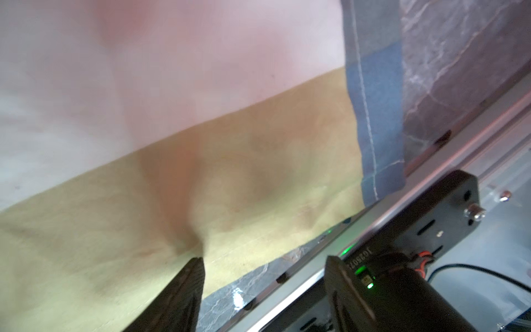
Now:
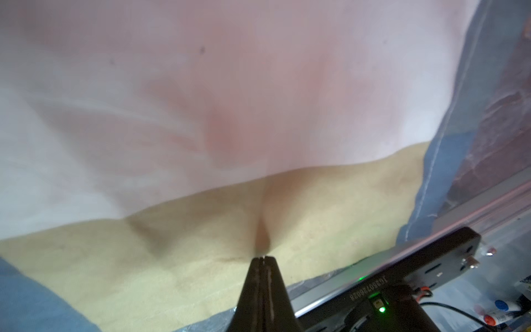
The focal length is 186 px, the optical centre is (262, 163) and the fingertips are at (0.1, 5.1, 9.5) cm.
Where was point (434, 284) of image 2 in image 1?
[439, 247]
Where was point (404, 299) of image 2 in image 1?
[393, 270]
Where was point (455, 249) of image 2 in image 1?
[446, 199]
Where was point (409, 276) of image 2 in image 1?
[398, 241]
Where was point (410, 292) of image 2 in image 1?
[403, 260]
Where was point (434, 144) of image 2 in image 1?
[352, 69]
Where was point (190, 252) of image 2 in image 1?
[97, 250]
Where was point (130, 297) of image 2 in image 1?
[51, 310]
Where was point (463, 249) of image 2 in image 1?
[458, 197]
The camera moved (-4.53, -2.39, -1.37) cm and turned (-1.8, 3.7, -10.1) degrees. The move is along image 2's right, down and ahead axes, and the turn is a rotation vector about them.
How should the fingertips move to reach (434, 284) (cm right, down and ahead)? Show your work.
In image 1: (439, 247)
Lens distortion: small
Corrected for the turn = (439, 247) rotated by (1.8, -3.7, 10.1) degrees = (400, 262)
Parallax in x = 400 − 434 = -34 px
Pixels from centre = 400 − 262 = 138 px
Depth = (focal length × move right − pixels from centre × move ahead) / parallax = (186 × (-4.53) − 138 × (-1.37)) / (-34) = (-842.58 − (-189.06)) / (-34) = -653.52 / (-34) = 19.2 cm
Right of the camera ≈ 17.8 cm
Down from the camera ≈ 11.6 cm
From the fingertips = (right, down, depth) − fingertips = (17.8, 11.6, 19.2) − (0.1, 5.1, 9.5) = (17.7, 6.5, 9.7) cm
Between the fingers? no
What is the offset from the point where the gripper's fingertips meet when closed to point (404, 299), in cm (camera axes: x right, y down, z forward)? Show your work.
In image 1: (393, 270)
Lens distortion: small
Corrected for the turn = (393, 270) rotated by (1.8, -3.7, 10.1) degrees = (355, 277)
Parallax in x = 355 − 404 = -49 px
Pixels from centre = 355 − 262 = 93 px
Depth = (focal length × move right − pixels from centre × move ahead) / parallax = (186 × (-4.53) − 93 × (-1.37)) / (-49) = (-842.58 − (-127.41)) / (-49) = -715.17 / (-49) = 14.6 cm
Right of the camera ≈ 11.2 cm
Down from the camera ≈ 10.0 cm
From the fingertips = (right, down, depth) − fingertips = (11.2, 10.0, 14.6) − (0.1, 5.1, 9.5) = (11.1, 4.9, 5.1) cm
Between the fingers? no
